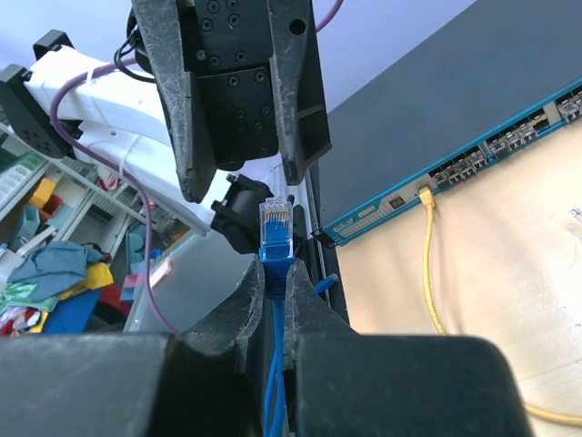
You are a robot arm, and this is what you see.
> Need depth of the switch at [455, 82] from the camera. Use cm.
45.2
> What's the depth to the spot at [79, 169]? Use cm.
251.0
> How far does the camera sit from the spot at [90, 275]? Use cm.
185.6
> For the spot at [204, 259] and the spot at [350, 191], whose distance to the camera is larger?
spot at [204, 259]
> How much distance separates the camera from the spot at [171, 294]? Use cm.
81.1
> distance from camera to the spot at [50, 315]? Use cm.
163.5
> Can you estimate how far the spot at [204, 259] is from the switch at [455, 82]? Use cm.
58.8
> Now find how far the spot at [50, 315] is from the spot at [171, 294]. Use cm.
120.7
